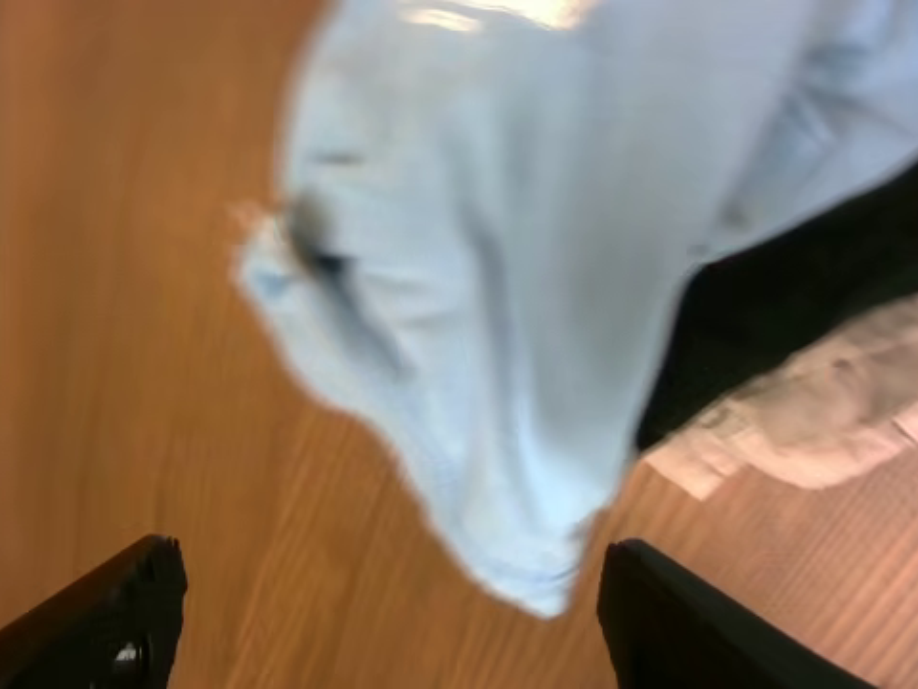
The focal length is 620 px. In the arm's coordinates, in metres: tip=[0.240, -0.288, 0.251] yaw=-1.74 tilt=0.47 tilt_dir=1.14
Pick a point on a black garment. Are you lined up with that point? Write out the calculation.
Black garment: at (903, 242)
Where the gripper would land: (614, 272)
Error right in the image ≈ 0.115 m
Error up in the image ≈ 0.024 m
Image right, in the arm's axes = (cos(yaw), sin(yaw)) = (cos(-1.74), sin(-1.74)) = (-0.168, -0.986)
Image up, in the arm's axes = (-sin(yaw), cos(yaw)) = (0.986, -0.168)
Move = error right × image right + error up × image up = 0.115 × (-0.168, -0.986) + 0.024 × (0.986, -0.168) = (0.004, -0.117) m
Target = tip + move = (0.240, -0.288) + (0.004, -0.117) = (0.244, -0.405) m
Length of the move = √(0.004² + (-0.117)²) = 0.117 m
Lined up (within 0.02 m)? 0.117 ≥ 0.02, so no
